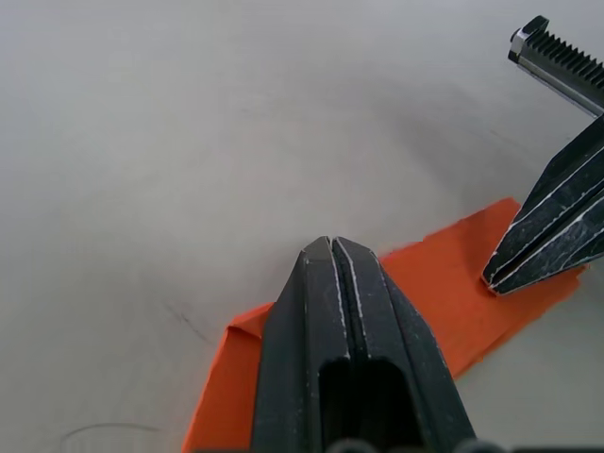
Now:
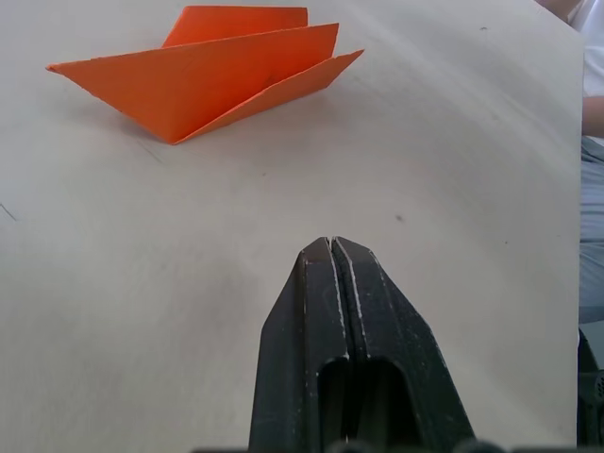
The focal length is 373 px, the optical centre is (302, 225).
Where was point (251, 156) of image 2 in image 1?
hidden
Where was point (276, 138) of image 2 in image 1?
[394, 218]
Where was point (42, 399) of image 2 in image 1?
out of view
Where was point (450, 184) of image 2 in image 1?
out of view
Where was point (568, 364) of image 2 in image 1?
out of view
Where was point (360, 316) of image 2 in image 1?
on the gripper
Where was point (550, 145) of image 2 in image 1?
out of view
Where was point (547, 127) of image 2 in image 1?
out of view
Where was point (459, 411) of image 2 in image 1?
on the gripper
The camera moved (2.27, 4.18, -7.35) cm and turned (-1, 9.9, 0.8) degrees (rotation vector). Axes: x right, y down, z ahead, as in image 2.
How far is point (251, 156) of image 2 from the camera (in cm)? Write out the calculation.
Match in image 1: hidden, so can't triangulate
Depth by eye ≈ 18.5 cm
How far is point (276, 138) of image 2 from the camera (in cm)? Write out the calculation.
Match in image 1: (394, 218)
Lens distortion: small
Corrected for the turn = (394, 218) rotated by (1, -9.9, -0.8) degrees = (328, 211)
Parallax in y = 211 - 138 = 73 px
Pixels from centre = 211 - 225 = -14 px
Depth = (focal length * move down - pixels from centre * move ahead) / parallax = (373 * 4.18 - (-14) * (-7.35)) / 73 = (1559.14 - 102.9) / 73 = 1456.24 / 73 = 19.9 cm
